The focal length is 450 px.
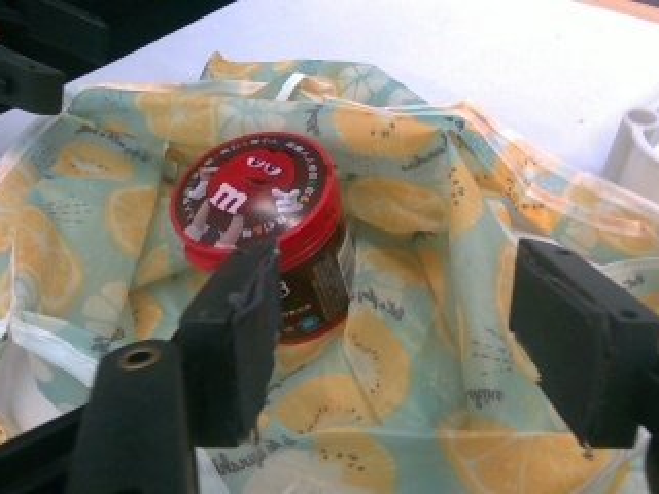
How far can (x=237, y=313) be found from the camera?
0.241ft

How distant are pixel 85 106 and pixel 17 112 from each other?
0.20 m

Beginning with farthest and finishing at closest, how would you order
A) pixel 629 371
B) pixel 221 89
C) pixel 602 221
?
pixel 221 89
pixel 602 221
pixel 629 371

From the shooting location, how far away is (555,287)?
0.264 feet

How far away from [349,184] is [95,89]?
5.75 inches

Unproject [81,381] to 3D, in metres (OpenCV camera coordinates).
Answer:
(-0.097, 0.053, 0.181)

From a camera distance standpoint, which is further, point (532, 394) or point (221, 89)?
point (221, 89)

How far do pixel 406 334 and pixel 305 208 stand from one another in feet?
0.23

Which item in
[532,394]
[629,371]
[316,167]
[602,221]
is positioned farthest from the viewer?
[602,221]

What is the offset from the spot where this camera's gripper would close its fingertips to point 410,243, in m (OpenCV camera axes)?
(0.023, -0.008, 0.105)

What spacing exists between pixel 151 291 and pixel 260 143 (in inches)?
4.08

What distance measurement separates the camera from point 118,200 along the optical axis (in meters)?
0.23

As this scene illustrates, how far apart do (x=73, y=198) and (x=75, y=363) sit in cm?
8.2

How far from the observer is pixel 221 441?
0.07 metres

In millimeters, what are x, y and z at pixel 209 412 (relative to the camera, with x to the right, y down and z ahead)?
(-19, 27, 74)

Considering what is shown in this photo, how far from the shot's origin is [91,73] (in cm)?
40.9

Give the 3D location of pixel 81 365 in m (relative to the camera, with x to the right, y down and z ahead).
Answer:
(-0.095, 0.045, 0.177)

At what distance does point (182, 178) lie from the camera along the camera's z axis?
185mm

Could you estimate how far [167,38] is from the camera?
429 mm

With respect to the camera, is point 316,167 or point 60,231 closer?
point 316,167

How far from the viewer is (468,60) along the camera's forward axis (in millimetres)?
326

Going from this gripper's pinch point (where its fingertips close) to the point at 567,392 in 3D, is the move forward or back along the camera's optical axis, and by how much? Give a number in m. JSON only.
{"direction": "back", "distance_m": 0.034}

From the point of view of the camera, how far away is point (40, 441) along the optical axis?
0.06 metres

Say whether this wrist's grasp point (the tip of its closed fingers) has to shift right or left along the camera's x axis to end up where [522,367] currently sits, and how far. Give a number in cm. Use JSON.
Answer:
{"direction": "right", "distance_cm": 4.4}

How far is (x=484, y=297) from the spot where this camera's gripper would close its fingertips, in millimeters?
47

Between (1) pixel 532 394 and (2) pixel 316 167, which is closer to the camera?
(1) pixel 532 394

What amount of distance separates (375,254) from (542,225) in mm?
86
